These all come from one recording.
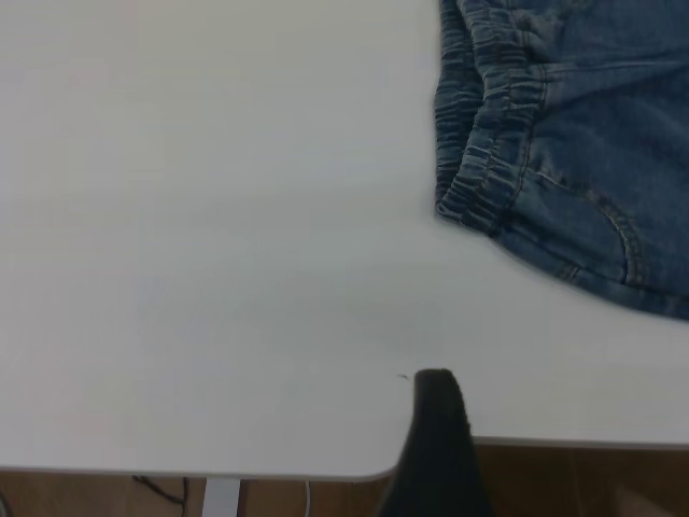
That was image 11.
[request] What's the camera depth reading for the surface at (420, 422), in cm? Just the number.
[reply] 10.4
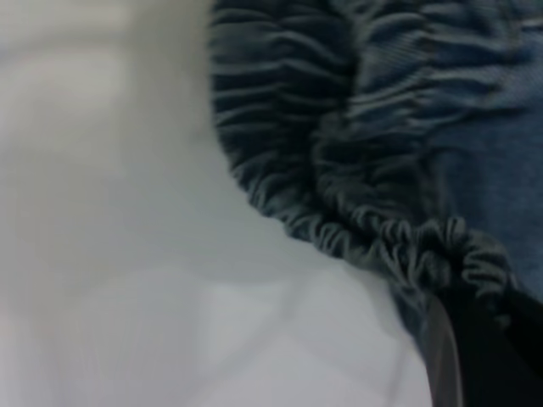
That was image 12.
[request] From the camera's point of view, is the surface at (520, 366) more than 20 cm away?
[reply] no
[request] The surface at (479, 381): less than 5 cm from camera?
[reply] no
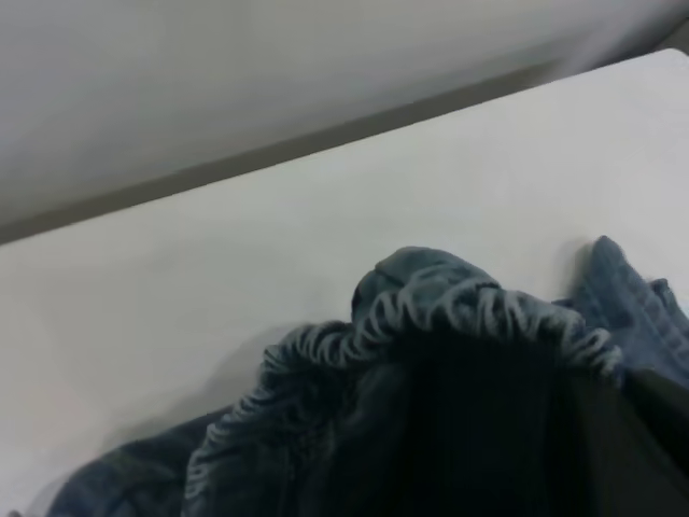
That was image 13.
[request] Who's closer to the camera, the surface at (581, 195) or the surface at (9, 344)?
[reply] surface at (9, 344)
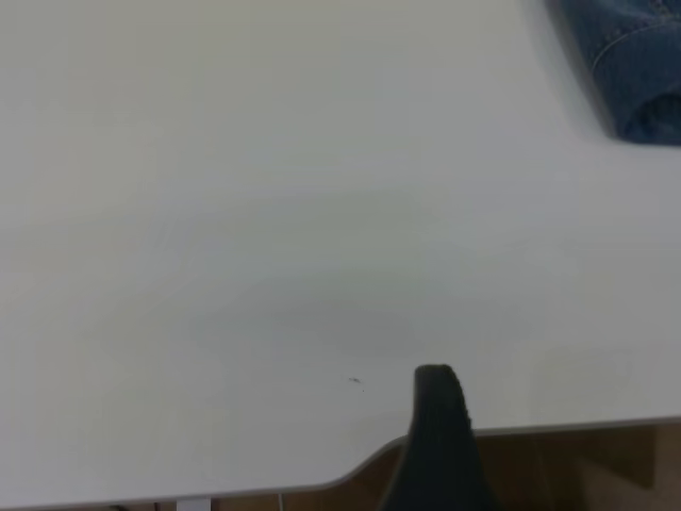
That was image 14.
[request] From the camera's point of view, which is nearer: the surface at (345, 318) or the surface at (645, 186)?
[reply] surface at (345, 318)
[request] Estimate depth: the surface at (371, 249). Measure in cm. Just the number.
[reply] 45.1
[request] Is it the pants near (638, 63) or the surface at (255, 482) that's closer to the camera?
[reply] surface at (255, 482)
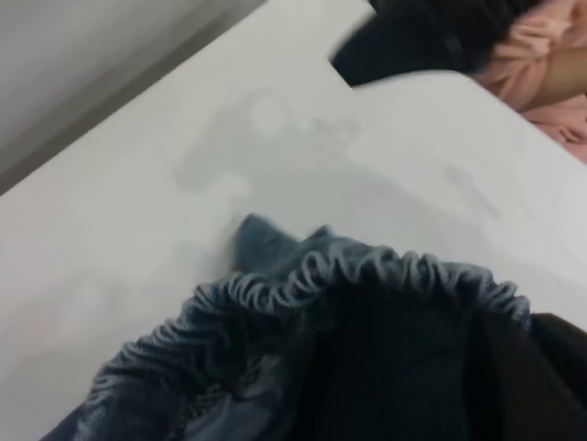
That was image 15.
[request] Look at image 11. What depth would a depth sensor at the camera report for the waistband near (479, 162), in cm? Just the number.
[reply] 44.2
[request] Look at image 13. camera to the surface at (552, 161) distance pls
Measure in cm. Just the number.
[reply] 48.2
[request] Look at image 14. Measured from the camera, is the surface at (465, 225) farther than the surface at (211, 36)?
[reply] no
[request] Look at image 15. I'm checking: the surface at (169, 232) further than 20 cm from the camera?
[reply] yes
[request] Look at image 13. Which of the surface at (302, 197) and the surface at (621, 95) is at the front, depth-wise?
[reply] surface at (302, 197)
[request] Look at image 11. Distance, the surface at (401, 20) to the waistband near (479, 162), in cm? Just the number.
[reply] 19.0
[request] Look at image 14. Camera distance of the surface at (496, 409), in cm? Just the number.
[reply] 38.6
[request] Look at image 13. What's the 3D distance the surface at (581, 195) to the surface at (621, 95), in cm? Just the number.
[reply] 13.7
